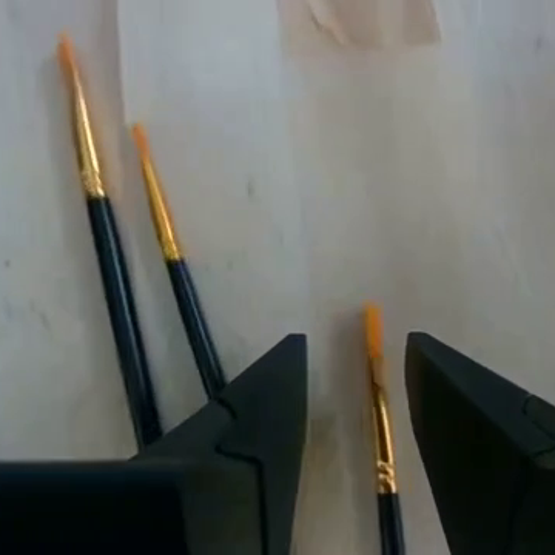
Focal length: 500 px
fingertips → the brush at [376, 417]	0.017 metres.
